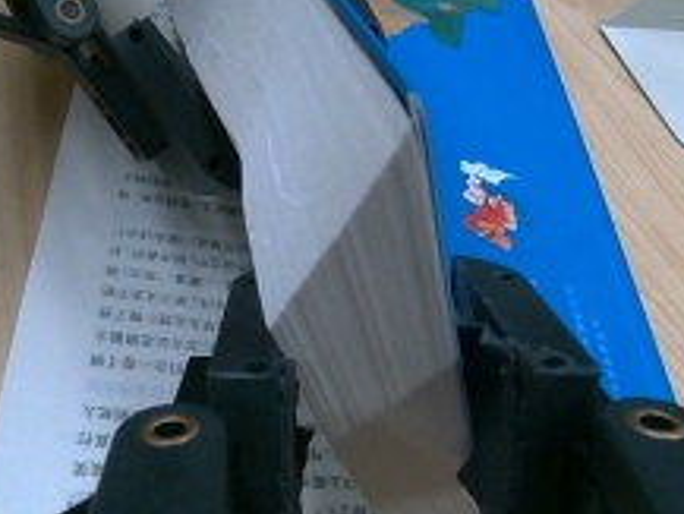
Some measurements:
Work out how far the spot at pixel (152, 244) is from the camera's viewpoint. Answer in mm. A rough figure will do. 200 millimeters.
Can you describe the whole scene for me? A dark gripper reaches over an open book with a bright blue cover, with a thick block of its pages standing between the jaws. A page of printed text lies to the left, and the blue cover on the right has a small red and white picture. Everything rests on a light wooden surface.
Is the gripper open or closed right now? The gripper is partly open, with a thick stack of pages between its jaws.
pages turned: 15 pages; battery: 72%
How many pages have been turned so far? 15 pages
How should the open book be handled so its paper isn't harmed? Gently, without creasing or tearing pages.
